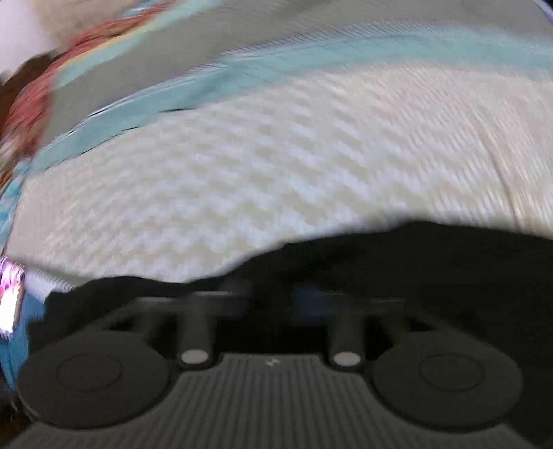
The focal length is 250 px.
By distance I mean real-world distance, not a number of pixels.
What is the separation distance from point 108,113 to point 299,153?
462 mm

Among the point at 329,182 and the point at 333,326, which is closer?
the point at 333,326

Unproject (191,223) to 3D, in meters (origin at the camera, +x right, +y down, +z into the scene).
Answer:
(-0.076, -0.001, 0.242)

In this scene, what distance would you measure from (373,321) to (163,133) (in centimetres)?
37.9

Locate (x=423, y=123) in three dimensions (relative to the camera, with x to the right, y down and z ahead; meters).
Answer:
(0.148, -0.097, 0.207)

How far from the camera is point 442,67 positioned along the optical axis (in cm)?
24.1

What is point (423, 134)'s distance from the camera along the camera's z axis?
20.0cm

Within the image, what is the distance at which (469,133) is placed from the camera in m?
0.180

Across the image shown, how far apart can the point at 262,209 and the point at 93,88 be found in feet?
2.134

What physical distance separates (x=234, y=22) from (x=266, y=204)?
0.396 metres

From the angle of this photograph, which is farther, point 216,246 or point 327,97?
point 327,97

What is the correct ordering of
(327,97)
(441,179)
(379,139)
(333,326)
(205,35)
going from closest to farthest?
(333,326) < (441,179) < (379,139) < (327,97) < (205,35)

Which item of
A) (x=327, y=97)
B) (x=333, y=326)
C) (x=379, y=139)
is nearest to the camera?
(x=333, y=326)

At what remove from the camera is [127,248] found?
257 millimetres

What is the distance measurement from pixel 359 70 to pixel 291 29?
147 millimetres

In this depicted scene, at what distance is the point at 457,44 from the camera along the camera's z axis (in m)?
0.229

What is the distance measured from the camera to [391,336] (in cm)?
6.2

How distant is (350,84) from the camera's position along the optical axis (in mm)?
270

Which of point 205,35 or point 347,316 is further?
point 205,35

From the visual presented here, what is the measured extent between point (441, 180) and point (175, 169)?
282 millimetres

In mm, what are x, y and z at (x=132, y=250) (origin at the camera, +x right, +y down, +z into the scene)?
(-148, 29, 252)

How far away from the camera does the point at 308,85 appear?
29.5cm

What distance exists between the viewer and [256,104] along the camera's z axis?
1.018ft
